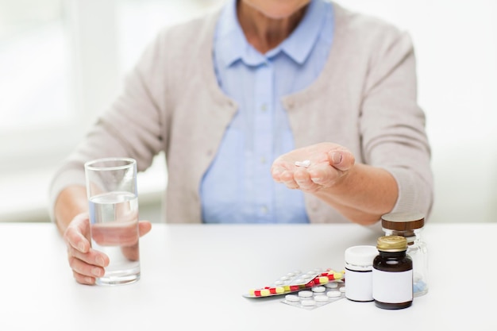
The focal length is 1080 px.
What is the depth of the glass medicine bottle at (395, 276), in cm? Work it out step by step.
Edge pixels: (392, 235), (392, 309)
Actual span ≈ 8.4 cm
Span in the image = 309 - 235 = 74 px
Depth = focal length × actual span / span in the image = 1080 × 8.4 / 74 = 122.6 cm
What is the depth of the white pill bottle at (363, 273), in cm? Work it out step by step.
Edge pixels: (360, 245), (360, 301)
Actual span ≈ 6.6 cm
Span in the image = 301 - 245 = 56 px
Depth = focal length × actual span / span in the image = 1080 × 6.6 / 56 = 127.3 cm
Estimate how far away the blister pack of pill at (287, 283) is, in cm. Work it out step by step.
Edge pixels: (243, 295), (344, 272)
Actual span ≈ 12.6 cm
Span in the image = √((344 - 243)² + (295 - 272)²) = 104 px
Depth = focal length × actual span / span in the image = 1080 × 12.6 / 104 = 130.8 cm
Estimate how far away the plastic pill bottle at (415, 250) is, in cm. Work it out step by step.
Edge pixels: (406, 212), (414, 297)
Actual span ≈ 10.1 cm
Span in the image = √((414 - 406)² + (297 - 212)²) = 85 px
Depth = focal length × actual span / span in the image = 1080 × 10.1 / 85 = 128.3 cm
